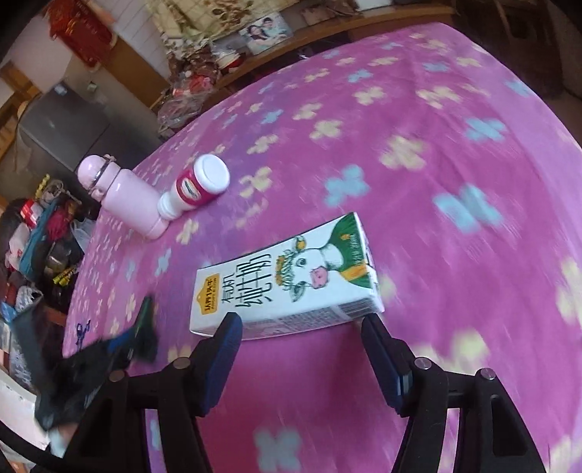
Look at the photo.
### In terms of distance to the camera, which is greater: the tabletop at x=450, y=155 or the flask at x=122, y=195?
the flask

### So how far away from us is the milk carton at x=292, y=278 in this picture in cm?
about 12.6 cm

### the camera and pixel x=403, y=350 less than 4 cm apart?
no

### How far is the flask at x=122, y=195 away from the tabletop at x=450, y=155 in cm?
about 36.2 cm

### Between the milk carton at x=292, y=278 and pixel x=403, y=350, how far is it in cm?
about 6.9 cm

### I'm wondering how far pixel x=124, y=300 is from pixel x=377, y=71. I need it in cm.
about 51.2 cm

